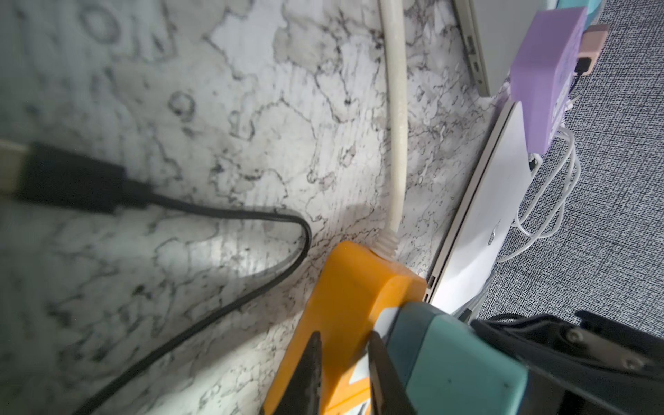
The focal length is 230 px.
I need the distance between the fingertips and the gray laptop near column 494, row 22. [mm] Digits only. -> 160
